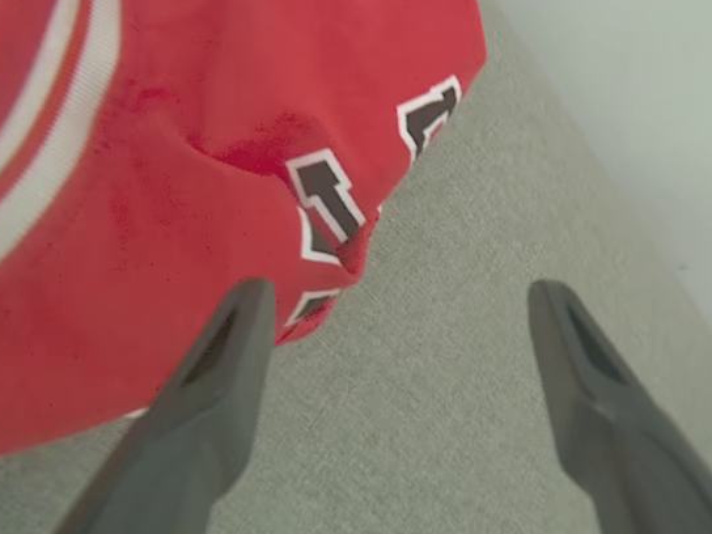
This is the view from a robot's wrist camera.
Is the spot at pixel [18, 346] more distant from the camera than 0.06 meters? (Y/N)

Y

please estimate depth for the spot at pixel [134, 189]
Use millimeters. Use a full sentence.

Seen from the camera, the spot at pixel [134, 189] lies at a depth of 123 millimeters.

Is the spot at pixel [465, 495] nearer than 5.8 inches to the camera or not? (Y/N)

N

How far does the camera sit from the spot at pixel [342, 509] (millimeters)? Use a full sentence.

Looking through the camera, the spot at pixel [342, 509] is about 230 millimeters away.

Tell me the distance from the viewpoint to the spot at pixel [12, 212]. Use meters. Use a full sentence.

The z-distance from the camera to the spot at pixel [12, 212] is 0.114 meters.

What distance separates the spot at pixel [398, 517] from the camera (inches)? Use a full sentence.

The spot at pixel [398, 517] appears at a camera distance of 9.6 inches.

